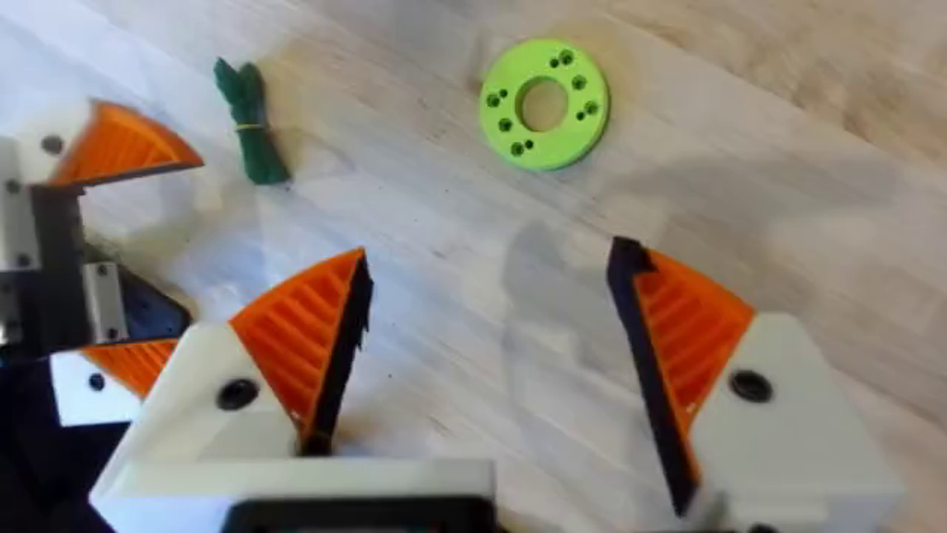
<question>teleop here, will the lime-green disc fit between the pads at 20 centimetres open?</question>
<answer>Yes.</answer>
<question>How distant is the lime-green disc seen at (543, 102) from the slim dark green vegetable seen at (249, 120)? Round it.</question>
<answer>24 centimetres.</answer>
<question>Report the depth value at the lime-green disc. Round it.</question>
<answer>39 centimetres.</answer>
